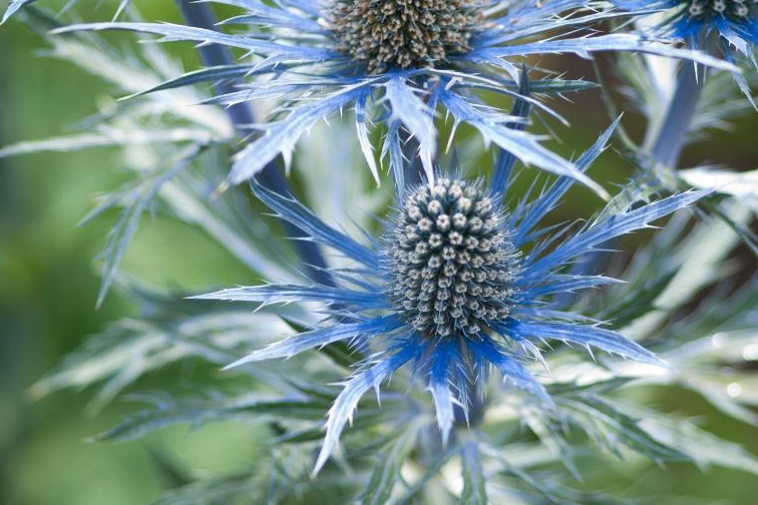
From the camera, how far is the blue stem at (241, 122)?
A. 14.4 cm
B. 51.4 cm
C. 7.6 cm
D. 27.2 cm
D
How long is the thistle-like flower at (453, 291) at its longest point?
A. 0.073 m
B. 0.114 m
A
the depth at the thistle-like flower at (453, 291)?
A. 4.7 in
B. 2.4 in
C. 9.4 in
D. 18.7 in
C
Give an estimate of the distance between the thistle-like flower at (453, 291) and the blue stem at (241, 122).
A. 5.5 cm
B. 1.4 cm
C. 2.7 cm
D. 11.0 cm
A
